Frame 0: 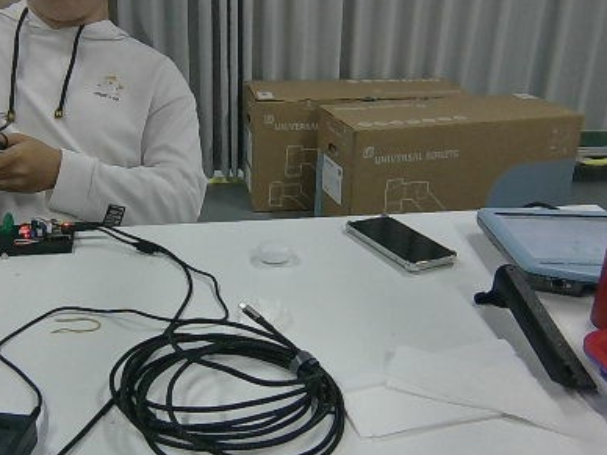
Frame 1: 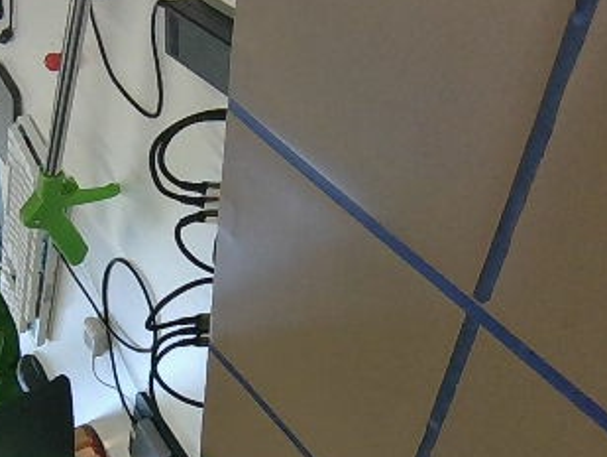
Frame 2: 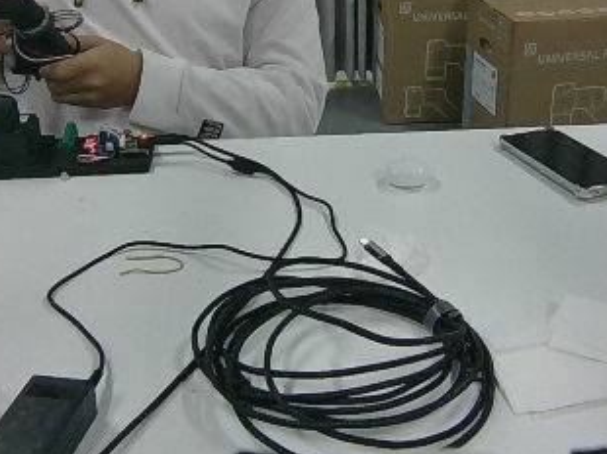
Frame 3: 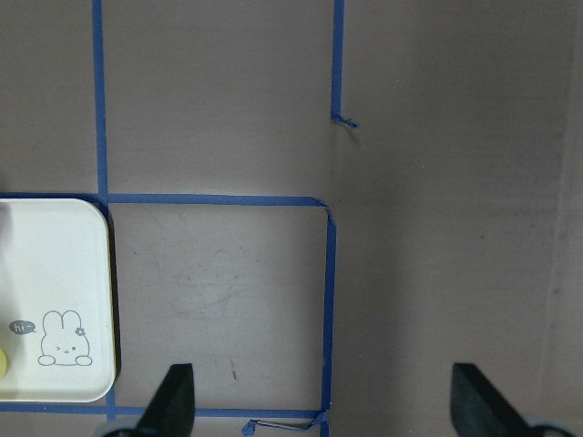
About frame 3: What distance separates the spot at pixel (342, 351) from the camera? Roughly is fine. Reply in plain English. About 46 cm.
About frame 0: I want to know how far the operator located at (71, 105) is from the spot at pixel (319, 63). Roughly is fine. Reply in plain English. It comes to 218 cm.
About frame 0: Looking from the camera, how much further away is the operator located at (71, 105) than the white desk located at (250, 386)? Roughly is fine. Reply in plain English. 56 cm, approximately.
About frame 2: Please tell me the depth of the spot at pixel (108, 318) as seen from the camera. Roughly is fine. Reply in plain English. Roughly 76 cm from the viewpoint.
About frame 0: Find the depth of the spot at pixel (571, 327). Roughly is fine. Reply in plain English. Its depth is about 86 cm.
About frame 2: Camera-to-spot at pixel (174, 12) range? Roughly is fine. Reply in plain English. Depth: 128 cm.
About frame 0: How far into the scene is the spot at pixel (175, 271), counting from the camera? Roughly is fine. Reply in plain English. Around 94 cm.
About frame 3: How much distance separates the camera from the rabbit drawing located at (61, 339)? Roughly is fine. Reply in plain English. It's roughly 46 cm from the lens.
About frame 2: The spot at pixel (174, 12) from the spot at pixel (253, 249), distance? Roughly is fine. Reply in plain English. roughly 55 cm
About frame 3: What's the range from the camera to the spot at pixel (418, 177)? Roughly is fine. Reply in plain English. 44 cm or so.
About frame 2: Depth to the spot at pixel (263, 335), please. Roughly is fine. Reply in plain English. Estimated at 72 cm.
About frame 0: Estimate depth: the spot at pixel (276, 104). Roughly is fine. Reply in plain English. The depth is 294 cm.
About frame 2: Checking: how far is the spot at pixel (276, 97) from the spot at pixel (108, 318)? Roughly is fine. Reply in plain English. Around 61 cm.
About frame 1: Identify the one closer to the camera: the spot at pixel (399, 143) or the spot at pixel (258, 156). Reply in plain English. The spot at pixel (399, 143) is nearer.
